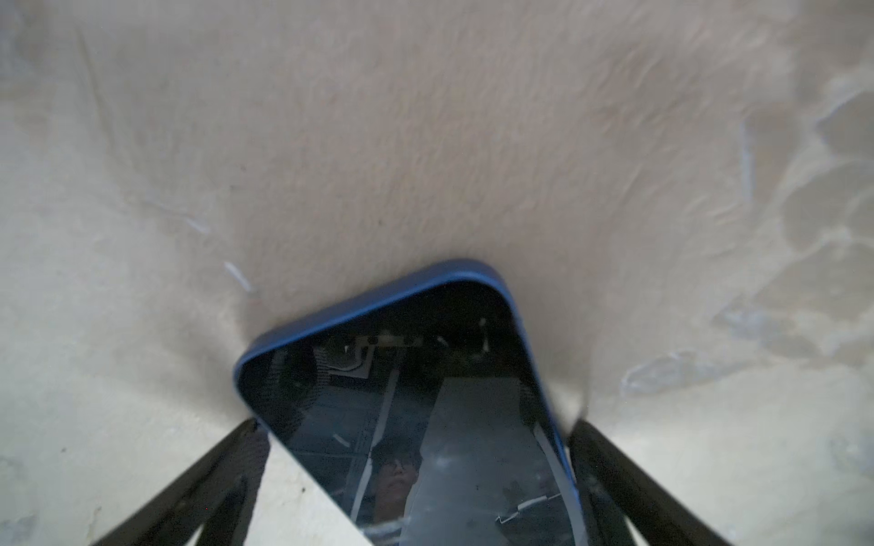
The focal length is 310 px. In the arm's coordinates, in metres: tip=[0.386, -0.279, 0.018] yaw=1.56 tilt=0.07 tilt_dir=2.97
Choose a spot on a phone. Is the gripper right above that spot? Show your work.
Phone: at (425, 402)
Spot straight below the gripper: (423, 437)
Offset right in the image ~ 0.001 m
Offset up in the image ~ 0.020 m
Image right, in the arm's axes = (cos(yaw), sin(yaw)) = (cos(1.56), sin(1.56)) = (0.011, 1.000)
Image up, in the arm's axes = (-sin(yaw), cos(yaw)) = (-1.000, 0.011)
Move = offset right * image right + offset up * image up = 0.001 * (0.011, 1.000) + 0.020 * (-1.000, 0.011) = (-0.020, 0.001) m
New position = tip + move = (0.386, -0.279) + (-0.020, 0.001) = (0.366, -0.278) m
Length of the move = sqrt((-0.020)**2 + 0.001**2) = 0.02002 m
Lined up (within 0.02 m)? 0.02002 >= 0.02, so no
